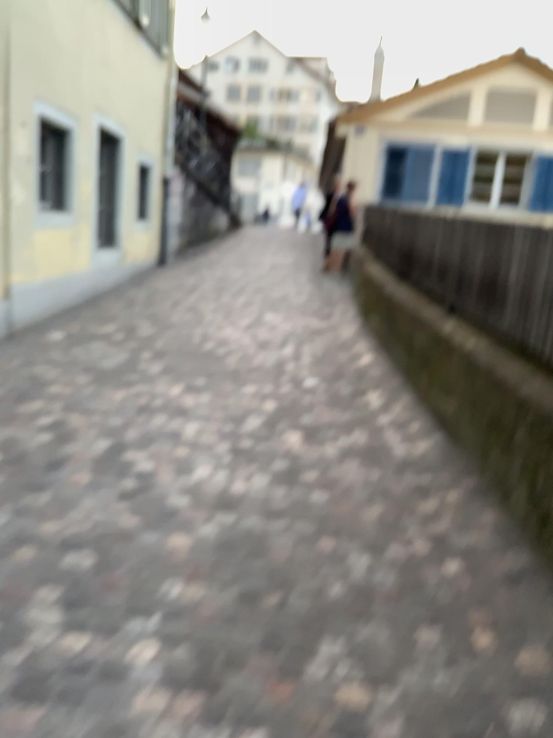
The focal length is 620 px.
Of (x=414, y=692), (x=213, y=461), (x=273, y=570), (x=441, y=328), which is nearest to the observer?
(x=414, y=692)

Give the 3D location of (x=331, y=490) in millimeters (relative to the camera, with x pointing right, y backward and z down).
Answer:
(273, -3047, 630)

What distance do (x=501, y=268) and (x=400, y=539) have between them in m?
1.56

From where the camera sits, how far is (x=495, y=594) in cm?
229

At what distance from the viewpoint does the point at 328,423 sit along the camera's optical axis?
12.9 feet

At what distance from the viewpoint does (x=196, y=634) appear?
1961 mm

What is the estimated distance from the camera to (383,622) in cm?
213

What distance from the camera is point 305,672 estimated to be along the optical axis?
6.12ft

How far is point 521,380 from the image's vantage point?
111 inches

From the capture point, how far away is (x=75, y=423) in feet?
11.4

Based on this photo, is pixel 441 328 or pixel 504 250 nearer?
pixel 504 250

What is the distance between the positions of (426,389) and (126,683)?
2944 millimetres

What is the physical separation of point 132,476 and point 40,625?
1068mm

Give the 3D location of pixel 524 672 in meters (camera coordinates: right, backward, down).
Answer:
(0.77, -1.93, 0.96)

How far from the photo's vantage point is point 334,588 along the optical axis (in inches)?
90.0

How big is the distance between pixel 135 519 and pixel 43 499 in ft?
1.39

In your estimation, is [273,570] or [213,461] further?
[213,461]

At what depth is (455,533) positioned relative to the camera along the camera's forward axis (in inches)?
106

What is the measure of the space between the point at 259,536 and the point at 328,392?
2.11 m

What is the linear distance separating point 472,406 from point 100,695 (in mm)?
2324

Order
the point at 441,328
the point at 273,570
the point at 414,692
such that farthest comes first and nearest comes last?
the point at 441,328
the point at 273,570
the point at 414,692

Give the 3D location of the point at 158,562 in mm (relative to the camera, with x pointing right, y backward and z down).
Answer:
(-433, -2307, 744)

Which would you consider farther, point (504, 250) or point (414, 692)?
point (504, 250)
